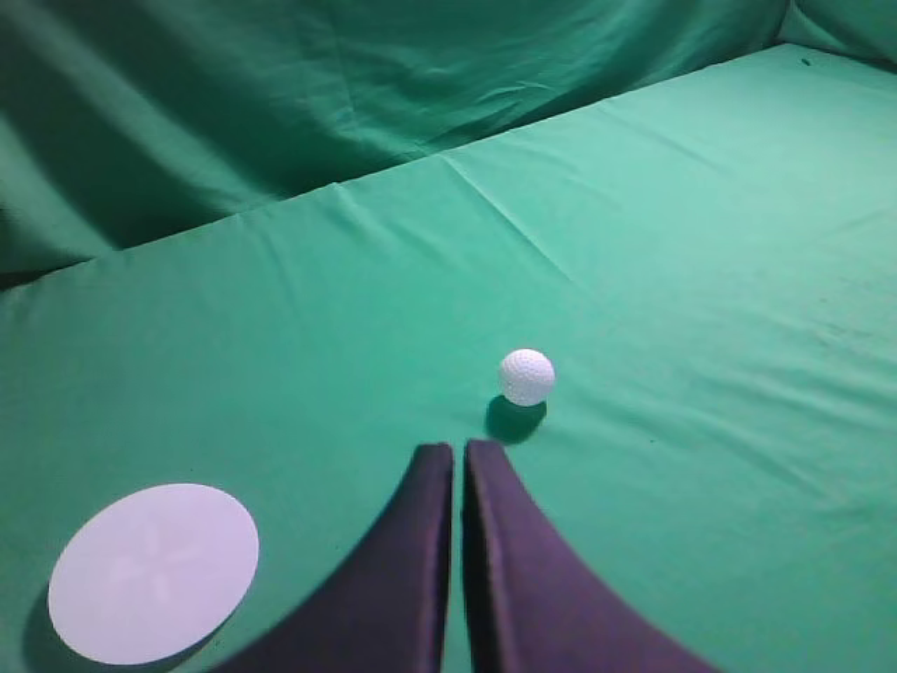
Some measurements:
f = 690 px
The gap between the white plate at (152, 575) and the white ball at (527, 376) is 18.0 centimeters.
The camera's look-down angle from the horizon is 41 degrees.
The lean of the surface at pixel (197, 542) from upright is 84 degrees.
